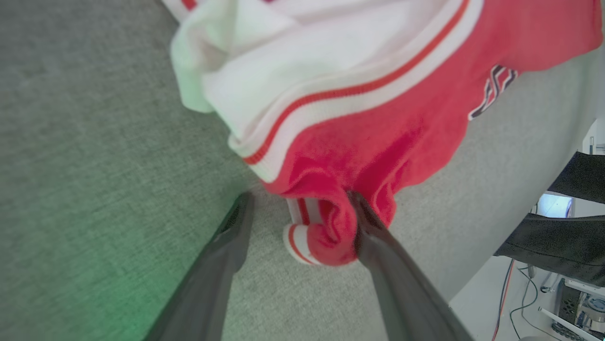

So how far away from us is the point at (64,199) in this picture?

Depth: 8.1 centimetres.

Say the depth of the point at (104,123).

Looks like 8.4 centimetres.

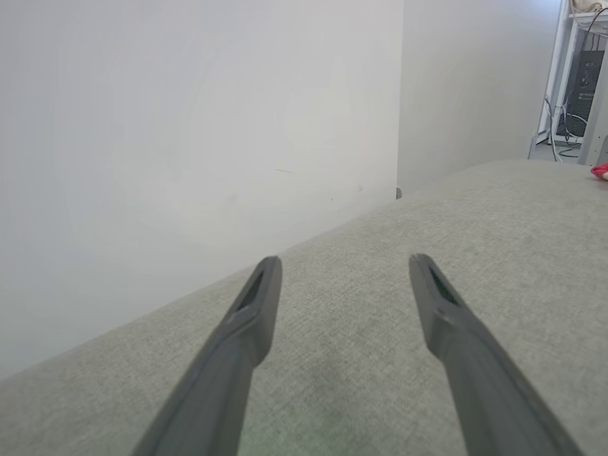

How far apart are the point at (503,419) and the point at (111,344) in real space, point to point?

~19.6 centimetres

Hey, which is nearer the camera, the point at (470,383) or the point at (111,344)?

The point at (470,383) is closer.

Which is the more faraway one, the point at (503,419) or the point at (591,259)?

The point at (591,259) is deeper.

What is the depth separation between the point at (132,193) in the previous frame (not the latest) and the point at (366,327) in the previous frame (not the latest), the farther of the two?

About 7.2 centimetres further away.

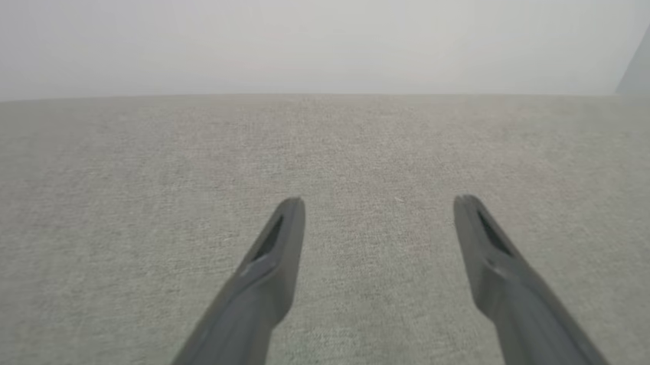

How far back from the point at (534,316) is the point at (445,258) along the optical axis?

Roughly 13.1 centimetres farther from the camera.

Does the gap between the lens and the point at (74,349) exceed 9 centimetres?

Yes.

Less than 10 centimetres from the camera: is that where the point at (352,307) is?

No.

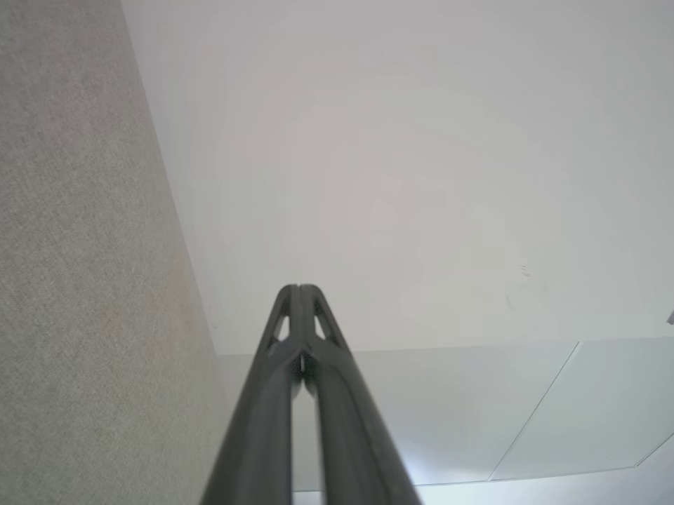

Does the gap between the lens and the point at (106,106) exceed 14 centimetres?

Yes.

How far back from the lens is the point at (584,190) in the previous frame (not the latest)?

I'd say 24.0 centimetres.

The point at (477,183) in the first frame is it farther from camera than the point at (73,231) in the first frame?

Yes.

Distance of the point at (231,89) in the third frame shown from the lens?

About 53.0 centimetres from the camera.

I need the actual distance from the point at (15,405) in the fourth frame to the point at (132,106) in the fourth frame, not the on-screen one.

About 25.6 centimetres, straight-line.

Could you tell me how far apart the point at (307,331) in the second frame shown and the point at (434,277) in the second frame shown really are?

Looks like 9.6 centimetres.

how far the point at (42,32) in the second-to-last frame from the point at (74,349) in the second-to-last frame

43.8 centimetres

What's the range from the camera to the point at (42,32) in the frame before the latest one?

Roughly 45.7 centimetres from the viewpoint.

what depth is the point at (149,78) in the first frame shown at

8.8 centimetres from the camera.

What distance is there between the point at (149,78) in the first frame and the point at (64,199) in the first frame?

It's about 5.4 centimetres.

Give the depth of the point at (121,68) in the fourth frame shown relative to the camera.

It's roughly 27.7 centimetres from the lens.

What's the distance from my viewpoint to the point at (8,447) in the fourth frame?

Somewhere near 15.3 centimetres.

